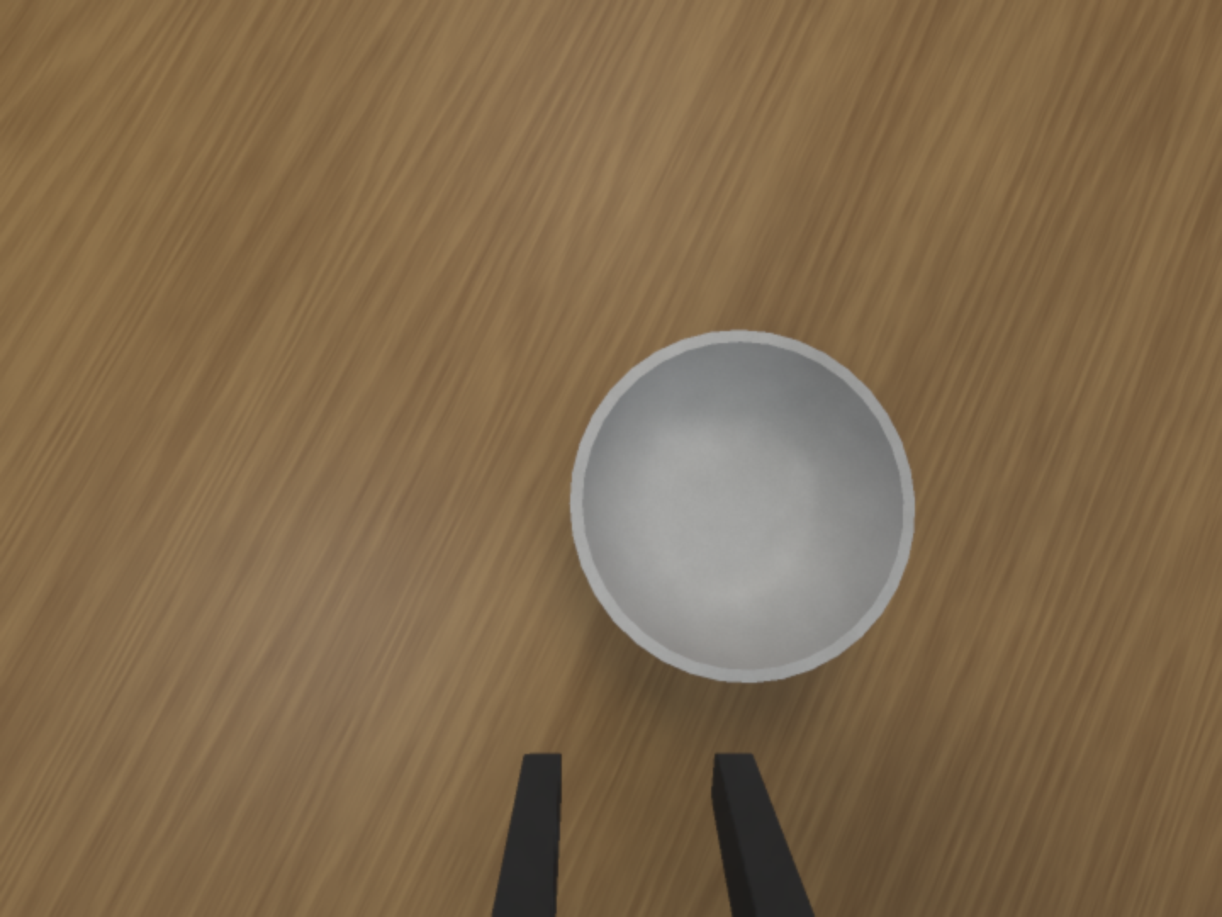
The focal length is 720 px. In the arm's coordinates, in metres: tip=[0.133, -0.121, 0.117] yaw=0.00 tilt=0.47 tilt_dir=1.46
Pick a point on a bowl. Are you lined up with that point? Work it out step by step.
Bowl: at (742, 506)
Where the gripper would land: (610, 701)
Offset right in the image ≈ 0.036 m
Offset up in the image ≈ 0.054 m
Image right, in the arm's axes = (cos(yaw), sin(yaw)) = (cos(0.00), sin(0.00)) = (1.000, 0.000)
Image up, in the arm's axes = (-sin(yaw), cos(yaw)) = (0.000, 1.000)
Move = offset right × image right + offset up × image up = 0.036 × (1.000, 0.000) + 0.054 × (0.000, 1.000) = (0.036, 0.054) m
Goal = tip + move = (0.133, -0.121) + (0.036, 0.054) = (0.169, -0.067) m
Length of the move = √(0.036² + 0.054²) = 0.065 m
Lined up (within 0.02 m)? 0.065 ≥ 0.02, so no
